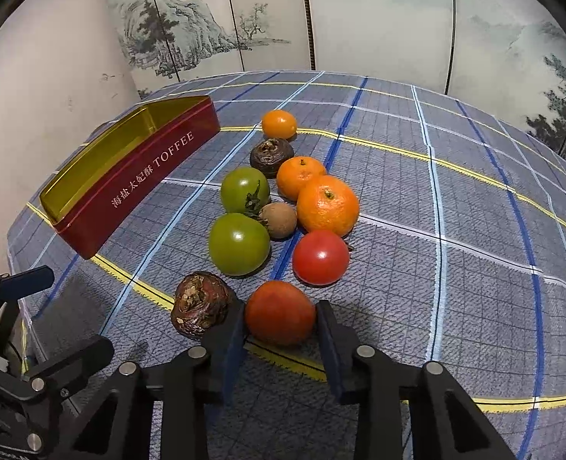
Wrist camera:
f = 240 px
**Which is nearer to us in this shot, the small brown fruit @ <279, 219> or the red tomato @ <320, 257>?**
That's the red tomato.

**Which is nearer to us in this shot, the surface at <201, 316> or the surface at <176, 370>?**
That's the surface at <176, 370>.

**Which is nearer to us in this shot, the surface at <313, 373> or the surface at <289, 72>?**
That's the surface at <313, 373>.

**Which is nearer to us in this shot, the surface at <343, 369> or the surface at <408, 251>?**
That's the surface at <343, 369>.

